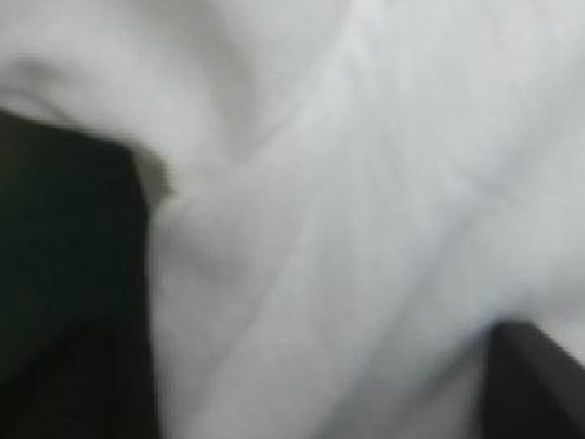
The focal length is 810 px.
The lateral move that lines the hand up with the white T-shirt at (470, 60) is 21 mm to the right.
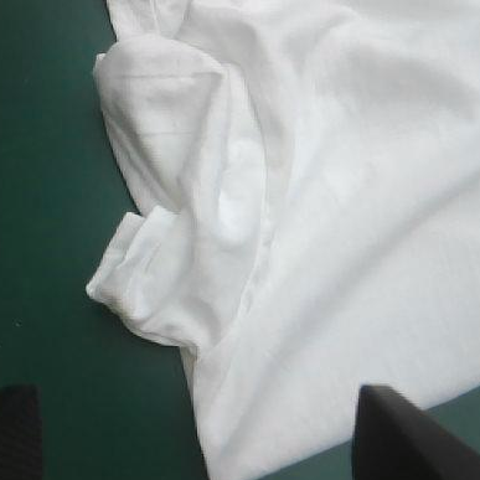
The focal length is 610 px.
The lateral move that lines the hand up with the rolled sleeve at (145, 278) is 23 mm to the left.
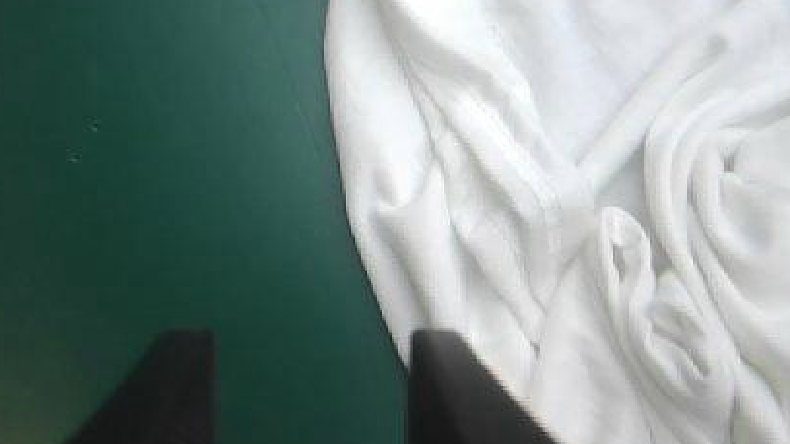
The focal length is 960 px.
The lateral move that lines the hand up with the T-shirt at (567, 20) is 92 mm to the right.
